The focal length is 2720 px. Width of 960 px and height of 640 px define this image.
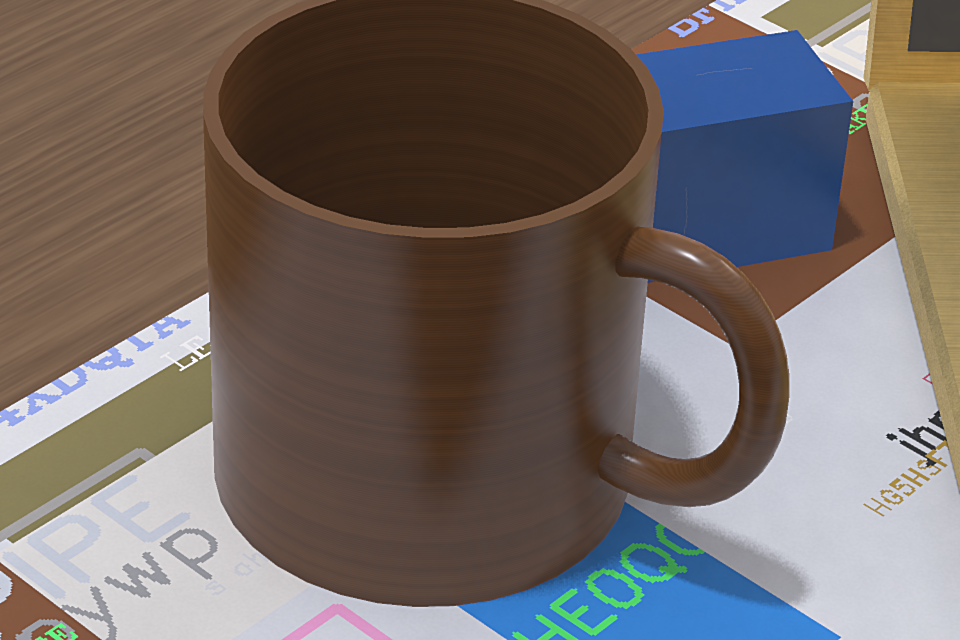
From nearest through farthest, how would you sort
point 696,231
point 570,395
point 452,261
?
point 452,261
point 570,395
point 696,231

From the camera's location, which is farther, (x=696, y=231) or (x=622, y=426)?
(x=696, y=231)

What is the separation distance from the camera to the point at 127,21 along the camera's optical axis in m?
2.16

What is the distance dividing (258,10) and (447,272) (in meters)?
1.70

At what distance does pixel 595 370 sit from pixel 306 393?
0.06 m

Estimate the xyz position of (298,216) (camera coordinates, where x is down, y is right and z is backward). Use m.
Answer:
(-0.019, -0.034, -0.505)

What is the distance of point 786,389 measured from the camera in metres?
0.53

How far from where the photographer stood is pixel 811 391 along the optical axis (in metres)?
0.62

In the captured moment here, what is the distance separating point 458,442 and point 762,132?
13.9 cm

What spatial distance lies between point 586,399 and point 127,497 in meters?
0.11

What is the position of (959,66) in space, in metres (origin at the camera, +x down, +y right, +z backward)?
(-0.065, 0.123, -0.697)

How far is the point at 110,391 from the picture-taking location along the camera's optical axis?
608 mm

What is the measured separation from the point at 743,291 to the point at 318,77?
11.1 cm

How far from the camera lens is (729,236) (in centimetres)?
64.6

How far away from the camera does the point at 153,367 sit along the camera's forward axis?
2.018ft

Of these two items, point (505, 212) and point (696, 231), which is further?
point (696, 231)

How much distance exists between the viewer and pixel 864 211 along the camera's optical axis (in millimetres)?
673

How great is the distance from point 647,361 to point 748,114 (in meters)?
0.06

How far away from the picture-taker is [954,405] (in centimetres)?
59.8

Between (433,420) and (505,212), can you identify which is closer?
(433,420)

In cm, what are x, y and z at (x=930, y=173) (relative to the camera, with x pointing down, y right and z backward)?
(-3.6, 11.0, -66.6)

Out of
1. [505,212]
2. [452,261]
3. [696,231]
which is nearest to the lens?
[452,261]

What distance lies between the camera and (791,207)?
0.65 metres
